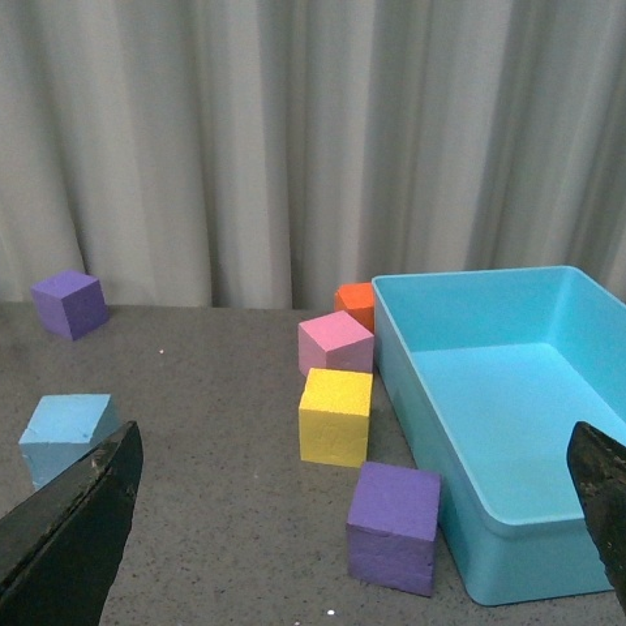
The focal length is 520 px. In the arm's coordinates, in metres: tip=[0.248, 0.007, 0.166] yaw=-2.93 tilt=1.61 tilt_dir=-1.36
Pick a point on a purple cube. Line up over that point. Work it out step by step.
Purple cube: at (395, 507)
Where the gripper would land: below the image
Gap right in the image ~ 0.049 m
Gap up in the image ~ 0.175 m
Image right, in the arm's axes = (cos(yaw), sin(yaw)) = (cos(-2.93), sin(-2.93)) = (-0.978, -0.210)
Image up, in the arm's axes = (-sin(yaw), cos(yaw)) = (0.210, -0.978)
Move = gap right * image right + gap up * image up = 0.049 * (-0.978, -0.210) + 0.175 * (0.210, -0.978) = (-0.011, -0.181) m
New position = tip + move = (0.248, 0.007) + (-0.011, -0.181) = (0.237, -0.174) m
Length of the move = sqrt((-0.011)**2 + (-0.181)**2) = 0.181 m
Lined up already (within 0.02 m)? 0.181 >= 0.02, so no
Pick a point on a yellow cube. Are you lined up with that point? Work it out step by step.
Yellow cube: at (334, 410)
Where the gripper would land: below the image
Gap right in the image ~ 0.011 m
Gap up in the image ~ 0.272 m
Image right, in the arm's axes = (cos(yaw), sin(yaw)) = (cos(-2.93), sin(-2.93)) = (-0.978, -0.210)
Image up, in the arm's axes = (-sin(yaw), cos(yaw)) = (0.210, -0.978)
Move = gap right * image right + gap up * image up = 0.011 * (-0.978, -0.210) + 0.272 * (0.210, -0.978) = (0.046, -0.268) m
New position = tip + move = (0.248, 0.007) + (0.046, -0.268) = (0.294, -0.261) m
Length of the move = sqrt(0.046**2 + (-0.268)**2) = 0.272 m
Lined up (within 0.02 m)? 0.272 >= 0.02, so no
